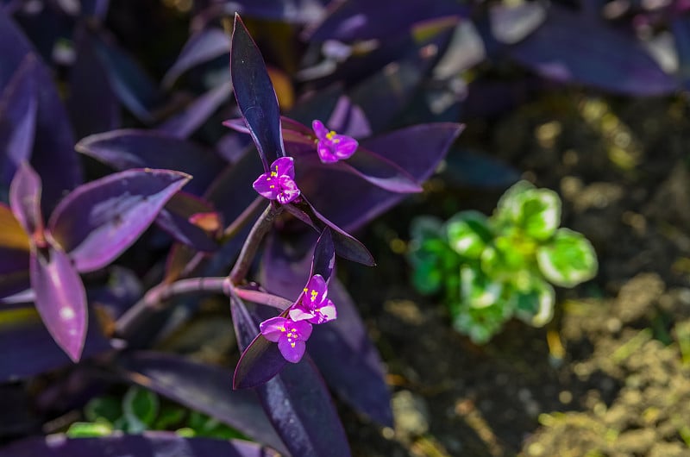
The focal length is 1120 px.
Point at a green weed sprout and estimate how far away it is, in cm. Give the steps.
Pixel: (499, 260)
Edges: (413, 278), (591, 245)
Span in pixels = √((591 − 413)² + (278 − 245)²) = 181 px
Actual span ≈ 10.5 cm
Depth = focal length × actual span ÷ span in pixels = 1120 × 10.5 ÷ 181 = 65.0 cm
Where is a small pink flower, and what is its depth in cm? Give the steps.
Pixel: (287, 336)
Edges: (264, 321), (305, 348)
Span in pixels = √((305 − 264)² + (348 − 321)²) = 49 px
Actual span ≈ 2.0 cm
Depth = focal length × actual span ÷ span in pixels = 1120 × 2.0 ÷ 49 = 45.7 cm
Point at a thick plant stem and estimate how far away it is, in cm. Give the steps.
Pixel: (163, 296)
Edges: (116, 323), (226, 278)
Span in pixels = √((226 − 116)² + (323 − 278)²) = 119 px
Actual span ≈ 5.9 cm
Depth = focal length × actual span ÷ span in pixels = 1120 × 5.9 ÷ 119 = 55.5 cm
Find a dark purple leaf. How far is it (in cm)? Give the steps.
Pixel: (335, 339)
Edges: (271, 242), (390, 423)
Span in pixels = √((390 − 271)² + (423 − 242)²) = 217 px
Actual span ≈ 11.2 cm
Depth = focal length × actual span ÷ span in pixels = 1120 × 11.2 ÷ 217 = 57.8 cm
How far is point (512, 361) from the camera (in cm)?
66.5
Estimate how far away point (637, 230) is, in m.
0.702
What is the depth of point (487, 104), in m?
0.732
